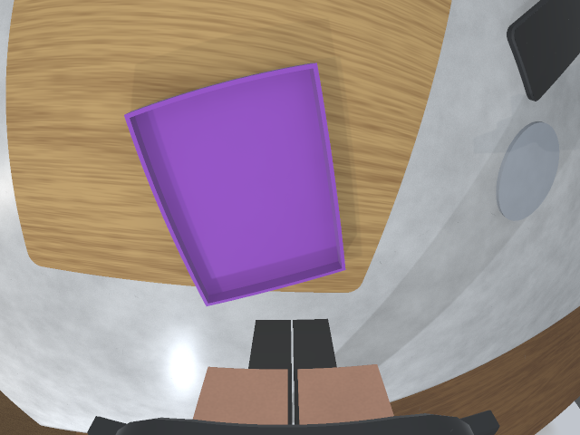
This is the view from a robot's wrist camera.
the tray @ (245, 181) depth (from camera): 180mm
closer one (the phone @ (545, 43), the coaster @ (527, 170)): the phone
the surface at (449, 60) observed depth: 166mm
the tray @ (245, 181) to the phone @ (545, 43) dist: 273mm
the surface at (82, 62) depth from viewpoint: 127mm
